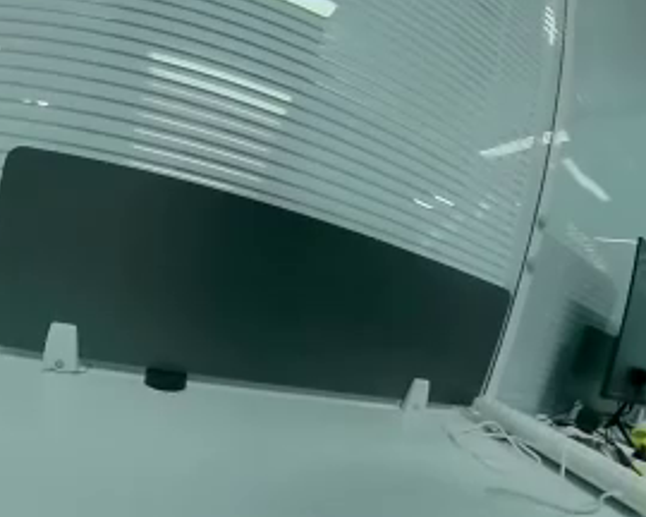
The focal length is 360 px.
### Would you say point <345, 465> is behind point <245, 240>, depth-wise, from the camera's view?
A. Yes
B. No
B. No

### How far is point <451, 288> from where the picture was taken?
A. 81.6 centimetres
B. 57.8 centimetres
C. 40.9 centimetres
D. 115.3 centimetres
B. 57.8 centimetres

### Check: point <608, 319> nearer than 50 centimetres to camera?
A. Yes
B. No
B. No

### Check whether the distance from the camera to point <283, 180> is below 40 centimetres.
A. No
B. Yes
A. No

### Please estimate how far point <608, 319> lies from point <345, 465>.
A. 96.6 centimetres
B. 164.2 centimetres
A. 96.6 centimetres

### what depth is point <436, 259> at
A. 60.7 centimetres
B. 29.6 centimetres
A. 60.7 centimetres

